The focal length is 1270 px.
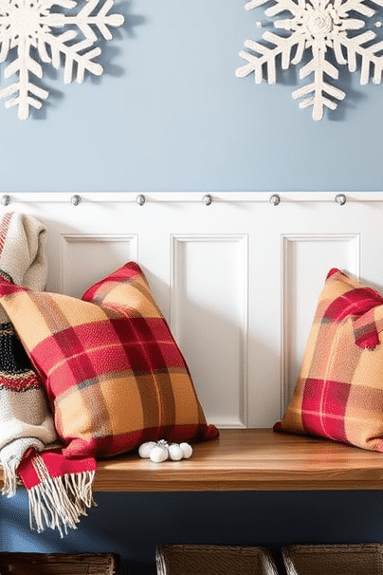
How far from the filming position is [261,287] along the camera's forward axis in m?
3.04

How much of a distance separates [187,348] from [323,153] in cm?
57

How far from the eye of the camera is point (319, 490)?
2.93m

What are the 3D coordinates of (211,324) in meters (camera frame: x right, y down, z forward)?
(0.05, 0.09, 3.05)

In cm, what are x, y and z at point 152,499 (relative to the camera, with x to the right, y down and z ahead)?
(-9, 51, 308)

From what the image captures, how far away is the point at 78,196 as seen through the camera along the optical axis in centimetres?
301

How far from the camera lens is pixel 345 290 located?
2.94 meters

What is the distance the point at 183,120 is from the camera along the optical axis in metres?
3.03

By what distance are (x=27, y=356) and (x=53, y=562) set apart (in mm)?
512

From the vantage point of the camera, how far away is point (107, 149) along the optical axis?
3030 mm

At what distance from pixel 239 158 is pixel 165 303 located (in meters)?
0.39

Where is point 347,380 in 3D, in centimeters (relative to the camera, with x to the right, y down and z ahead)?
(34, 20, 282)

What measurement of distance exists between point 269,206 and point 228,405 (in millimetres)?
486

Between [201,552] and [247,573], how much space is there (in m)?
0.12

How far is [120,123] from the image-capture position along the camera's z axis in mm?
3026

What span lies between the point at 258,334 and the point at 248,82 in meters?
0.60

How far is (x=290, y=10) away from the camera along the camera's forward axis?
2.99 meters

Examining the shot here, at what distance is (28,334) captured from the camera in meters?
2.77
